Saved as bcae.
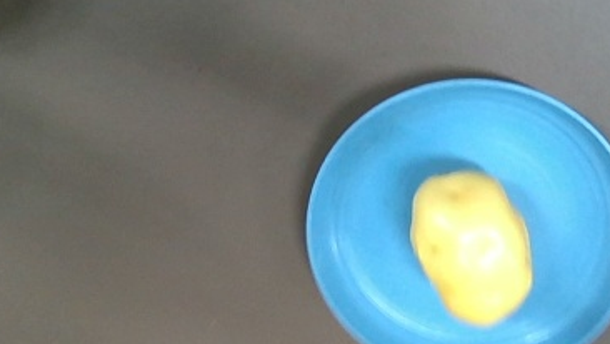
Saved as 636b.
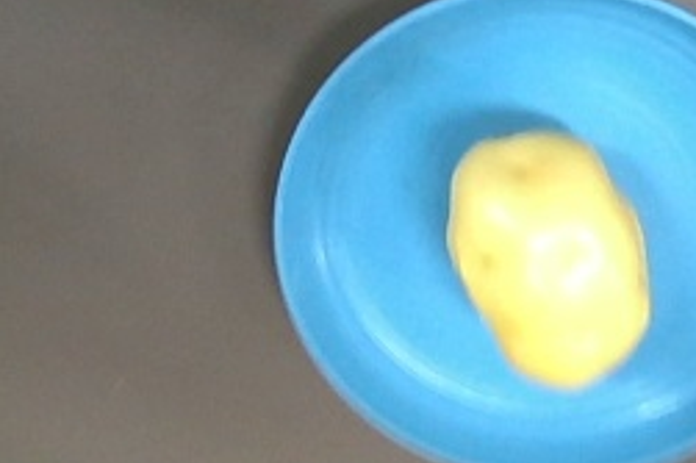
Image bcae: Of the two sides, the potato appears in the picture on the right.
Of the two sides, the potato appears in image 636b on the right.
